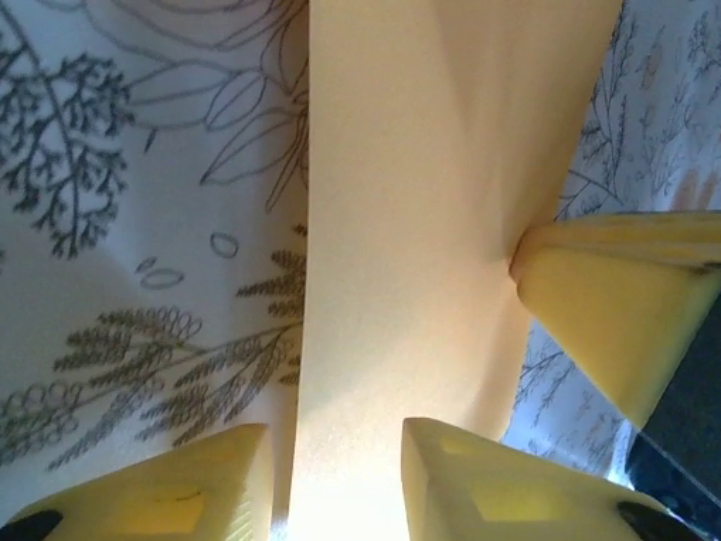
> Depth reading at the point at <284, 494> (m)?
0.112 m
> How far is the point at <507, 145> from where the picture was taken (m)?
0.126 m
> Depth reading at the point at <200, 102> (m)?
0.069 m
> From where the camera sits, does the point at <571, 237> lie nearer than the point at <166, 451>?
no
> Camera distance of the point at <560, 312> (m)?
0.127 m
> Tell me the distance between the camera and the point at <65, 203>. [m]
0.061 m
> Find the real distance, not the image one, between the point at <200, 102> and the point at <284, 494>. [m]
0.080 m
